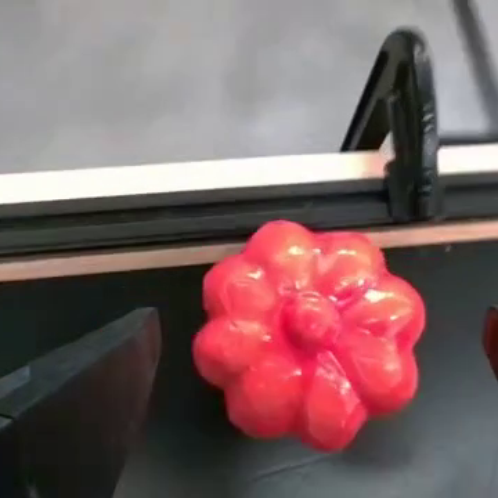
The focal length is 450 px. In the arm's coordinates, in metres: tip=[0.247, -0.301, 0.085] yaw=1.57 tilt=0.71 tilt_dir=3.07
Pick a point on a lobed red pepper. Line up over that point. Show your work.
Lobed red pepper: at (305, 339)
Spot straight below the gripper: (315, 345)
Error right in the picture ~ -0.003 m
Error up in the picture ~ 0.001 m
Picture right, in the arm's axes = (cos(yaw), sin(yaw)) = (cos(1.57), sin(1.57)) = (0.001, 1.000)
Picture up, in the arm's axes = (-sin(yaw), cos(yaw)) = (-1.000, 0.001)
Move = error right * picture right + error up * picture up = -0.003 * (0.001, 1.000) + 0.001 * (-1.000, 0.001) = (-0.001, -0.003) m
Goal = tip + move = (0.247, -0.301) + (-0.001, -0.003) = (0.246, -0.304) m
Length of the move = sqrt((-0.001)**2 + (-0.003)**2) = 0.003 m
Lined up before the move (within 0.02 m)? 0.003 < 0.02, so yes
